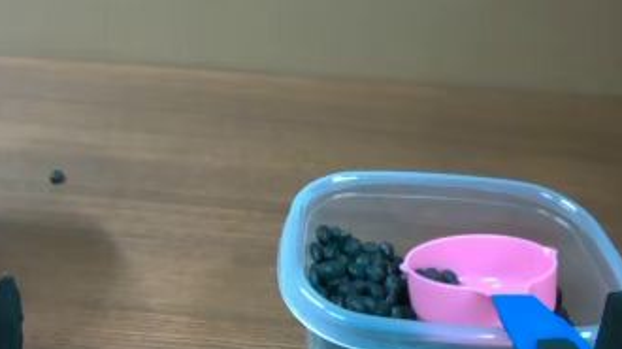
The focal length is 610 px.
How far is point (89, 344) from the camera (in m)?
0.314
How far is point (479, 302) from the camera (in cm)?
27.0
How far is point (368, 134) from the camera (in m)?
0.533
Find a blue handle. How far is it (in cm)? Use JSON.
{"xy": [538, 329], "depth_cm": 23.0}
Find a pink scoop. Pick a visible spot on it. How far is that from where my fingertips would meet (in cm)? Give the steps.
Where the fingertips would meet: at (318, 317), depth ≈ 9.5 cm
Pink scoop: at (504, 265), depth ≈ 32.7 cm
Forward = object depth − fingertip depth = 32.7 − 9.5 = 23.2 cm
Right of the fingertips ≈ 9.9 cm
Down from the fingertips ≈ 5.7 cm
Total distance = √(forward² + right² + down²) = √(23.2² + 9.9² + 5.7²) = 25.9 cm
